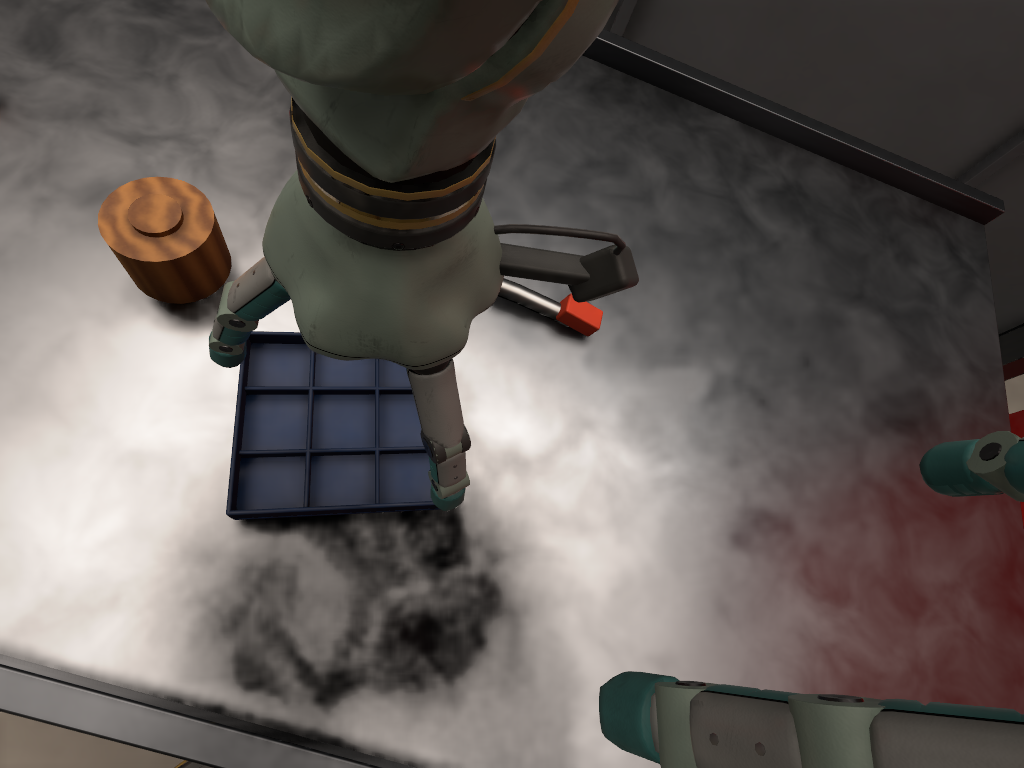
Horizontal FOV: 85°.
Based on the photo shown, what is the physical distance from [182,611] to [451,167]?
336 mm

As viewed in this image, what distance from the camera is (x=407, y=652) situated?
366mm

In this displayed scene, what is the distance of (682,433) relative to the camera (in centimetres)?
47.6

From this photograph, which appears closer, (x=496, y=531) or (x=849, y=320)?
(x=496, y=531)

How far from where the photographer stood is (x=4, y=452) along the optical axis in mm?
356

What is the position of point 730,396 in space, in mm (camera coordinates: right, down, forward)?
(195, 11, 501)

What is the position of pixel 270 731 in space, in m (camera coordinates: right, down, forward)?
(-0.140, 0.202, 0.326)

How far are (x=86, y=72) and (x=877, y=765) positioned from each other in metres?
0.653

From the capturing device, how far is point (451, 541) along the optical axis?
1.309 ft

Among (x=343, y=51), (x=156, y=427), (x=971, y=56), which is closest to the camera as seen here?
(x=343, y=51)

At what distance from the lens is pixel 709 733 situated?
112mm

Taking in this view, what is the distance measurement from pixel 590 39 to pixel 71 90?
21.09 inches

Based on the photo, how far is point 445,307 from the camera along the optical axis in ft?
0.671

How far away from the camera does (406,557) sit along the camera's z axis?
0.388 metres

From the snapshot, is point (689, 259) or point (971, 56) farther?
point (971, 56)

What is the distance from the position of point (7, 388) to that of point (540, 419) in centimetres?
36.6

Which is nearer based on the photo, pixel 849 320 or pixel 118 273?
pixel 118 273

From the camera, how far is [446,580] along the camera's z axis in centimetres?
38.9

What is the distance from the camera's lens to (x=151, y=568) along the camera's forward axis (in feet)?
1.152

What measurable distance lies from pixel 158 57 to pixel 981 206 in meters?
0.886

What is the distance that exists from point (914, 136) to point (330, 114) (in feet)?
4.575

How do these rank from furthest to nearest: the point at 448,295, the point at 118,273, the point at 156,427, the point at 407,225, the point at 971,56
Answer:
the point at 971,56 > the point at 118,273 > the point at 156,427 > the point at 448,295 > the point at 407,225

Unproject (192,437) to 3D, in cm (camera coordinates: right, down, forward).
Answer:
(-21.9, 3.7, 38.5)
